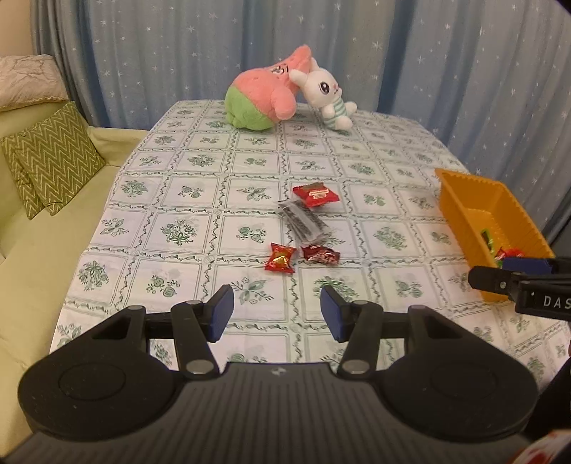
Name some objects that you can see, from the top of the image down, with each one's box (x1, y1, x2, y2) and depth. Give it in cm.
1. pink green plush toy: [225, 45, 312, 131]; 50.4 cm
2. white bunny plush toy: [289, 58, 357, 130]; 53.4 cm
3. orange plastic basket: [435, 169, 554, 301]; 44.1 cm
4. small red snack packet: [293, 182, 340, 207]; 38.2 cm
5. clear plastic packet: [277, 200, 332, 247]; 34.5 cm
6. small red snack packet: [264, 243, 296, 274]; 31.1 cm
7. small red snack packet: [302, 245, 340, 264]; 32.2 cm

